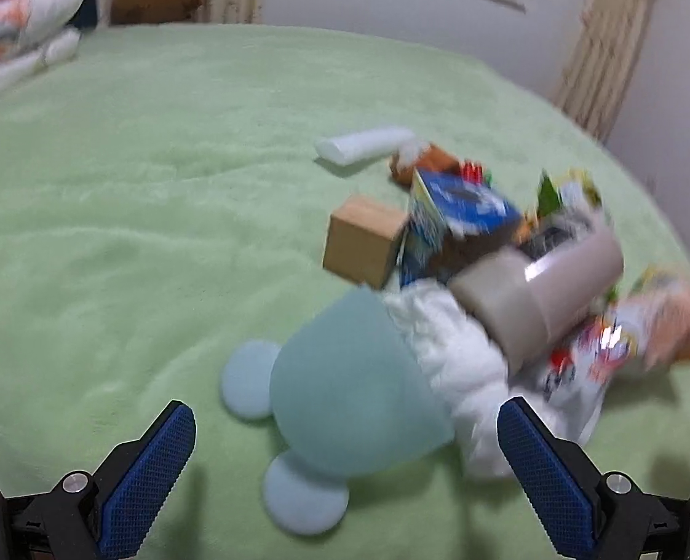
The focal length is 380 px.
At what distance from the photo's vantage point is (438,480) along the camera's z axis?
13.5 cm

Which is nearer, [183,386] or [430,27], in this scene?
[183,386]

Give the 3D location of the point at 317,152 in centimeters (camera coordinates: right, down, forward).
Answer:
(-2.6, -11.8, 33.7)

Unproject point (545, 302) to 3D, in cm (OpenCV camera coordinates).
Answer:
(8.5, 0.8, 14.4)

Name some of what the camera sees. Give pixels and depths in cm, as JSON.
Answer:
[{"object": "blue packet", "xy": [460, 205], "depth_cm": 18.9}, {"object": "white tube", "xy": [363, 145], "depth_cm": 31.9}, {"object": "wooden block", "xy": [363, 240], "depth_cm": 20.4}, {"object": "tissue", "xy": [450, 345], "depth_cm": 13.7}]

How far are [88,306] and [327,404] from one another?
5.65 inches

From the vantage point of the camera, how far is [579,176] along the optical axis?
0.260 m

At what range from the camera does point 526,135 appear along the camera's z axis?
539 millimetres

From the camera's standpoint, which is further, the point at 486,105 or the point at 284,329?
the point at 486,105

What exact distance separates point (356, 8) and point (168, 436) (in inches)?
94.04

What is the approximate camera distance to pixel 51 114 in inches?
16.55

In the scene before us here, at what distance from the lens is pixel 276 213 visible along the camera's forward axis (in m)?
0.251

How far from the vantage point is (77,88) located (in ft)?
1.770

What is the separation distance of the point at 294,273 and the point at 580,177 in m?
0.239

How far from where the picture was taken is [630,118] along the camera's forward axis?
164.5cm

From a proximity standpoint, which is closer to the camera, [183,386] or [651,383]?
[183,386]

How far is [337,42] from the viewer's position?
1.039 m

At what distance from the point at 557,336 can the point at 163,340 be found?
18.4 cm
